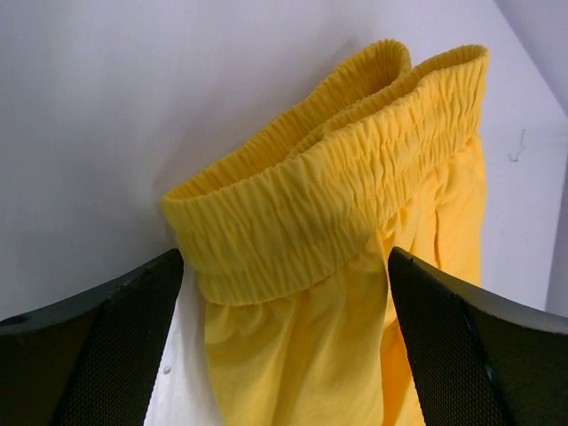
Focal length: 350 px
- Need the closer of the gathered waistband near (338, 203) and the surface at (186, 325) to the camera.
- The gathered waistband near (338, 203).
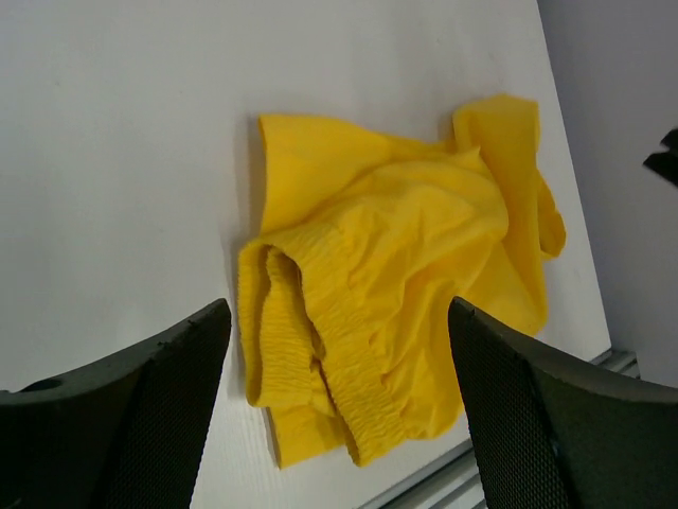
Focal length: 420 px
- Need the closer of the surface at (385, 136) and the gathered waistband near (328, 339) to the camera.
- The gathered waistband near (328, 339).
